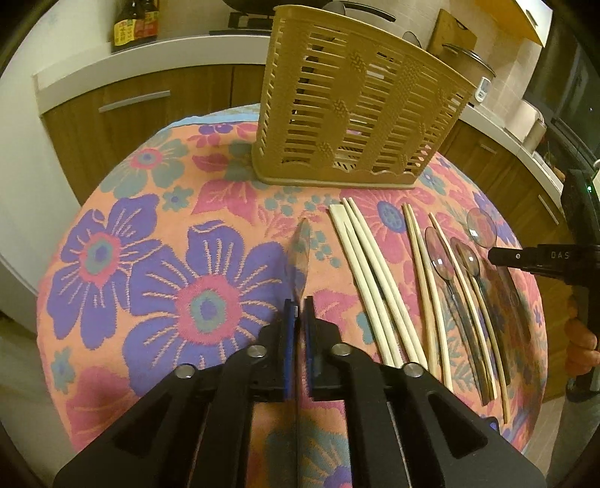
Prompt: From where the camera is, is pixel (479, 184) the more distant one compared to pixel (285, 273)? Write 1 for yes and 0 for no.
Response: 1

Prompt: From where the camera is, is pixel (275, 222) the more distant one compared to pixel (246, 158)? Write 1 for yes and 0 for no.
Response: 0

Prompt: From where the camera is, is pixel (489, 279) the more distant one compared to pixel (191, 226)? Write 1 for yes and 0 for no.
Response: 1

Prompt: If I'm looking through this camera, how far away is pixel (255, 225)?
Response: 16.2 cm

